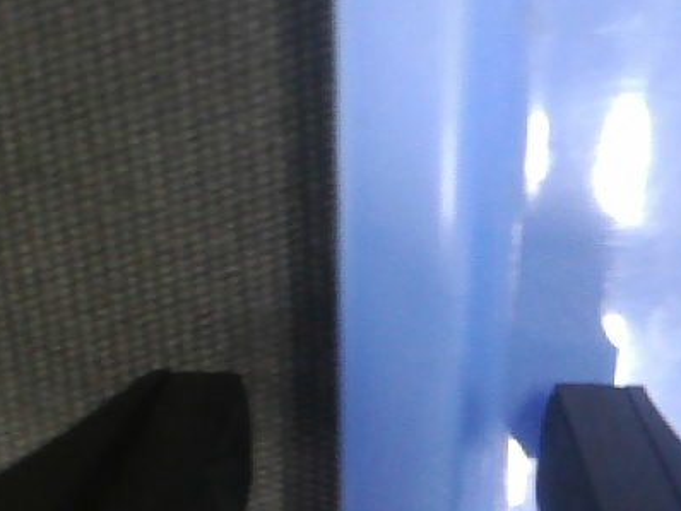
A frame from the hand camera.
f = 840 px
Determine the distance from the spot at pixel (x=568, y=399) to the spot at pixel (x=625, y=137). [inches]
approx. 1.7 in

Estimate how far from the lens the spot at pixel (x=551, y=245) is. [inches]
approx. 5.2 in

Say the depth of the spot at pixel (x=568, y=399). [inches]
approx. 4.3 in

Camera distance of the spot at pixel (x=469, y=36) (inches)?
approx. 3.8 in

